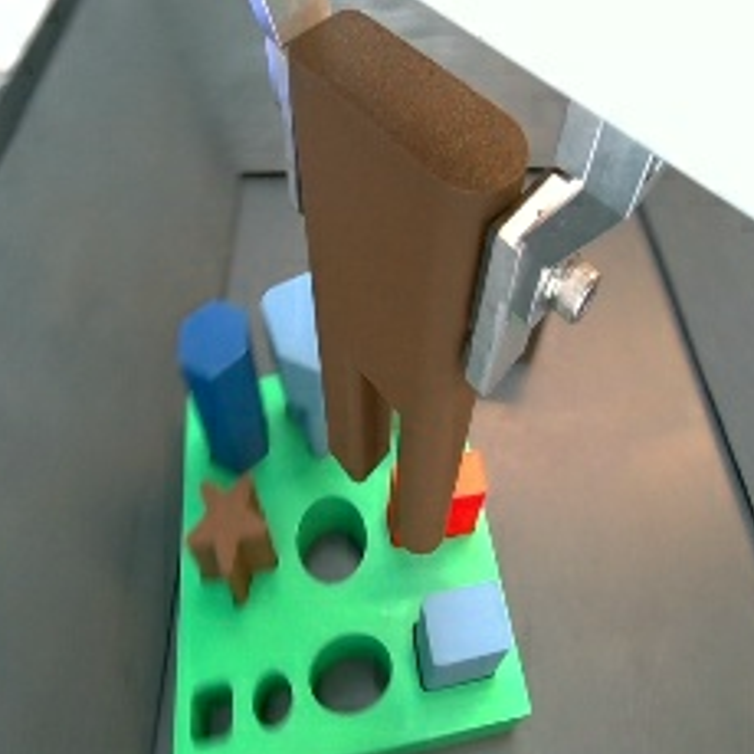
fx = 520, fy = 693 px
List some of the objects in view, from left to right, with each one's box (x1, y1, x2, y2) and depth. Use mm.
1. blue hexagonal prism: [177, 302, 269, 472], 340 mm
2. brown star block: [187, 475, 279, 603], 332 mm
3. light blue block: [262, 272, 328, 456], 354 mm
4. red block: [387, 449, 488, 547], 349 mm
5. light blue block: [416, 580, 515, 692], 306 mm

